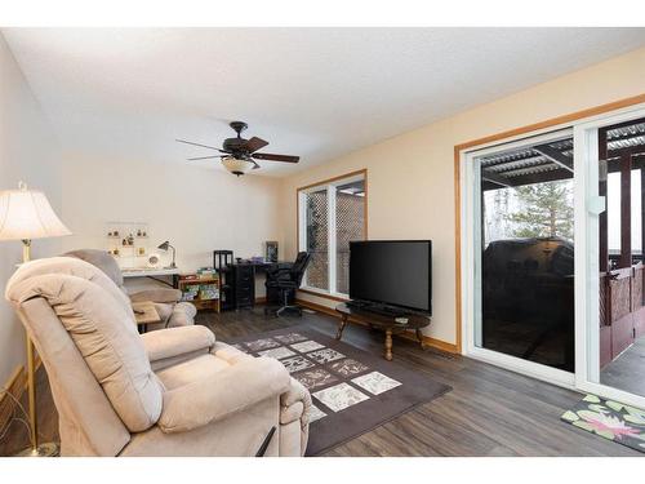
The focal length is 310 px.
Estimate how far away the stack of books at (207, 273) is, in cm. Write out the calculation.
Edges: (197, 273), (218, 273)
Actual size ≈ 32.4 cm
Size in pixels = 218 - 197 = 21 px
Distance from the camera = focal length × actual size / size in pixels = 310 × 32.4 / 21 = 478.3 cm
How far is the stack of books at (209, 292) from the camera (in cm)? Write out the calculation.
Edges: (199, 291), (219, 291)
Actual size ≈ 31.8 cm
Size in pixels = 219 - 199 = 20 px
Distance from the camera = focal length × actual size / size in pixels = 310 × 31.8 / 20 = 492.9 cm
